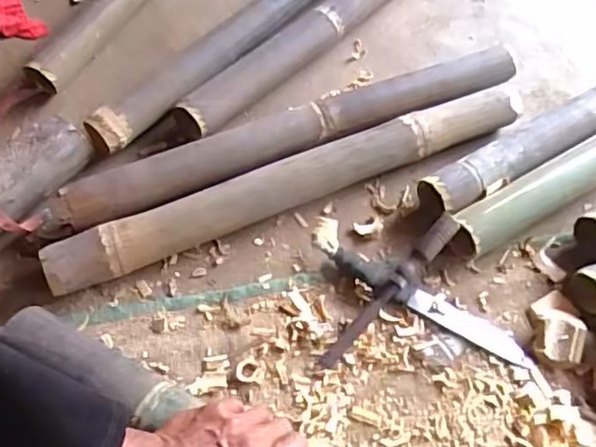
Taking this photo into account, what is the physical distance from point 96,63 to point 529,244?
66.1cm

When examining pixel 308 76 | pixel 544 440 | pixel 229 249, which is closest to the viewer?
pixel 544 440

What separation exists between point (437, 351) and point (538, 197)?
0.235 metres

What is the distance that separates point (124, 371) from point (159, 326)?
0.110 metres

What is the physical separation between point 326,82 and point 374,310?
362mm

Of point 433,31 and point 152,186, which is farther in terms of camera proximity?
point 433,31

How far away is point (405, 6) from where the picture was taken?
0.930 metres

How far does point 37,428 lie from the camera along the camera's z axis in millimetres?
327

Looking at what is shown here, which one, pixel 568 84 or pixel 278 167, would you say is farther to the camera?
pixel 568 84

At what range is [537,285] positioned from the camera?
73.7 centimetres

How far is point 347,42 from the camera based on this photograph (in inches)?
34.74

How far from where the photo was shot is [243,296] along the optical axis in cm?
70.2

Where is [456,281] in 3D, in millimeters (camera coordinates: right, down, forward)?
(193, 69, 727)

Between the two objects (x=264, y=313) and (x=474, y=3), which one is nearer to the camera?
(x=264, y=313)

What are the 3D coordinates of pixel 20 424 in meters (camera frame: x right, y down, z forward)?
(-0.152, 0.109, 0.322)

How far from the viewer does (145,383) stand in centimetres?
56.7

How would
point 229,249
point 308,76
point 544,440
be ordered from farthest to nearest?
point 308,76
point 229,249
point 544,440

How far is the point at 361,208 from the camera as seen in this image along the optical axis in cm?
77.7

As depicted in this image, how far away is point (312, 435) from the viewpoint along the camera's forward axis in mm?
636

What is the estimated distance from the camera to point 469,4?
93.7cm

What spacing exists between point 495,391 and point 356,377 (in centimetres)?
15.5

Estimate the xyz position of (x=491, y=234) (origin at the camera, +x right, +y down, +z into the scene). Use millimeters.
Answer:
(236, 11, 728)

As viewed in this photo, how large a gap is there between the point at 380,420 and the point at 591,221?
0.352 m
